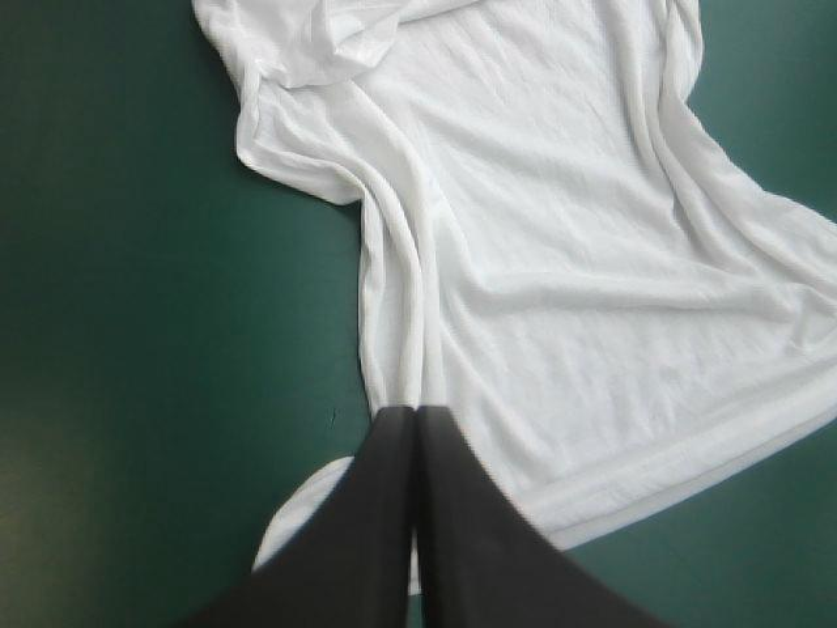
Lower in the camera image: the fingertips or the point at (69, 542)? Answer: the point at (69, 542)
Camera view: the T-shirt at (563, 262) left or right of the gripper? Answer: right
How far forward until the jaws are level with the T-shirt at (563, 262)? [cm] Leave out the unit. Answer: 26.5
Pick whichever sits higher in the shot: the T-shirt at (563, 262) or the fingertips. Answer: the T-shirt at (563, 262)
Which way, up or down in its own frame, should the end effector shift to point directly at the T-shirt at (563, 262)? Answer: down
